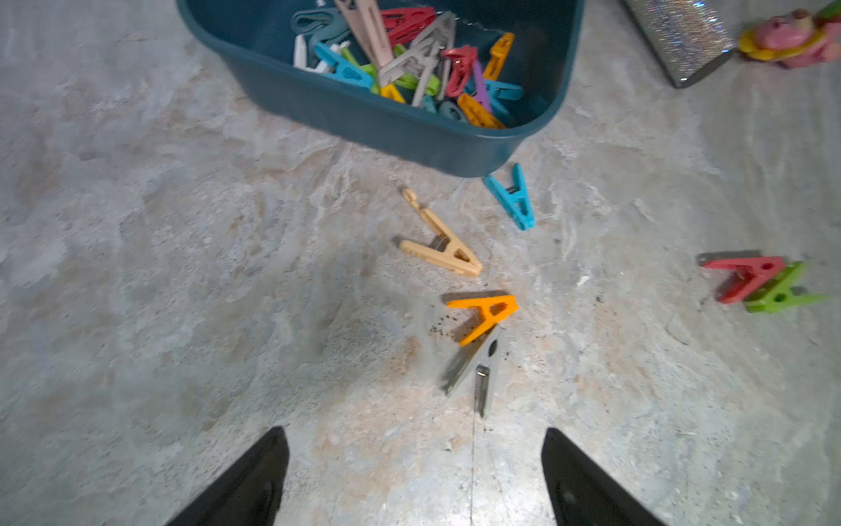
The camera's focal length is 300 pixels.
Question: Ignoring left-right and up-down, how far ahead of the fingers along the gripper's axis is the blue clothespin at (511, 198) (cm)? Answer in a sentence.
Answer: The fingertips would draw level with the blue clothespin at (511, 198) after a forward move of 15.5 cm.

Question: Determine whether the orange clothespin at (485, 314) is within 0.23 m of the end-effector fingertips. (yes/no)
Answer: Yes

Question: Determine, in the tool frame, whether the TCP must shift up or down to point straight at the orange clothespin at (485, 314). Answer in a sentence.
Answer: In gripper coordinates, pointing straight at the orange clothespin at (485, 314) requires the gripper to move down.

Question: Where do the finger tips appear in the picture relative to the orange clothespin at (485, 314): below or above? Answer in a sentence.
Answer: The finger tips appear below the orange clothespin at (485, 314) in the picture.

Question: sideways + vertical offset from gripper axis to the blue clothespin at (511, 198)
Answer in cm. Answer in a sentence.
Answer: In the gripper's frame, pointing the fingers straight at the blue clothespin at (511, 198) calls for a shift of 7.2 cm to the right and 3.1 cm up.

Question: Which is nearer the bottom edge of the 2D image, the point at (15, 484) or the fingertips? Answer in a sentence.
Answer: The point at (15, 484) is nearer the bottom of the 2D image than the fingertips.

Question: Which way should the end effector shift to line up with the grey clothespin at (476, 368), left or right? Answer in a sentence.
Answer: The grey clothespin at (476, 368) lies to the gripper's right.

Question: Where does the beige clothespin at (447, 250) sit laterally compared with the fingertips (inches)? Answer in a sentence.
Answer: Laterally, the beige clothespin at (447, 250) lies away from the gripper tips by 0.9 in to the right.

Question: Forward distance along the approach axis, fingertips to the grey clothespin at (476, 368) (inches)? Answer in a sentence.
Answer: Looking down the gripper's axis, the fingertips are behind the grey clothespin at (476, 368) by 3.3 in.

